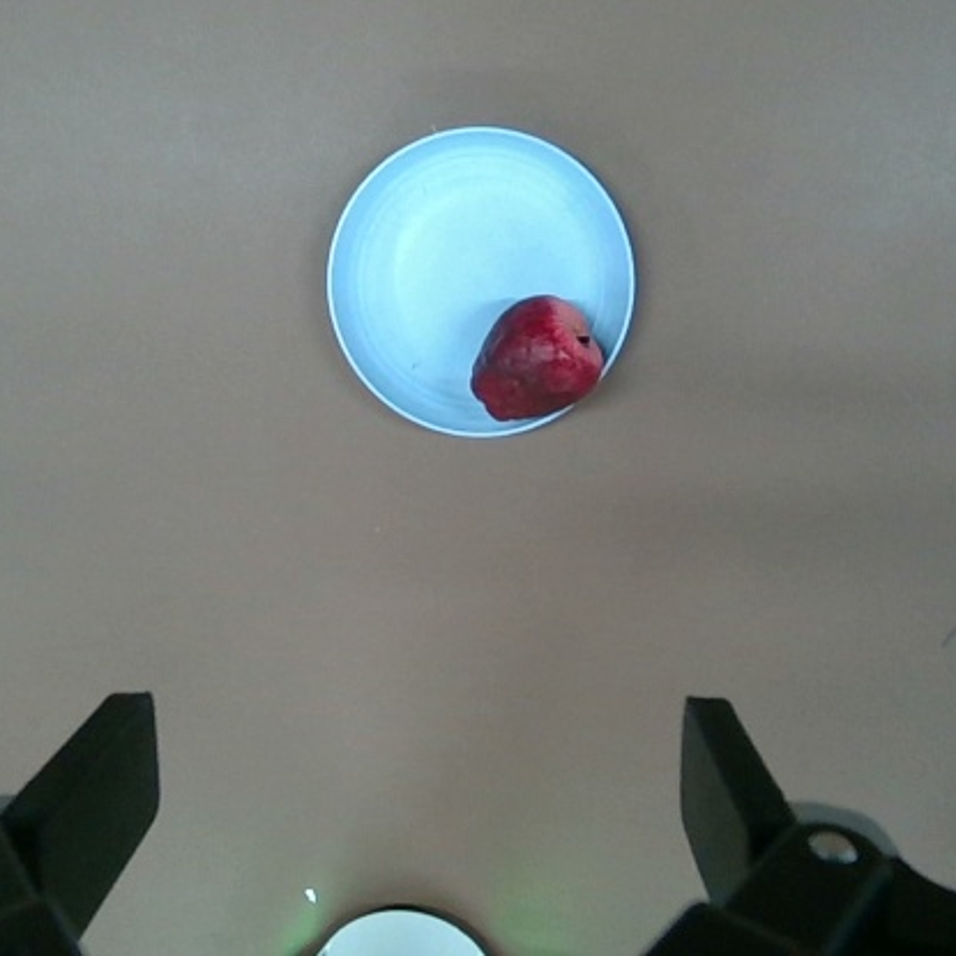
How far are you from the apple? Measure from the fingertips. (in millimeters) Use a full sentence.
The gap from the gripper tips to the apple is around 391 millimeters.
